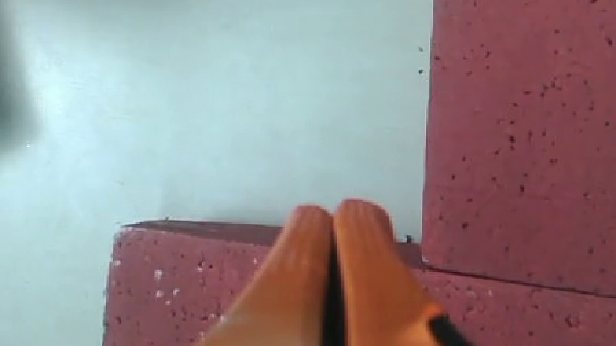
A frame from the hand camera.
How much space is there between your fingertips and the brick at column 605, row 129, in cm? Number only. 12.1
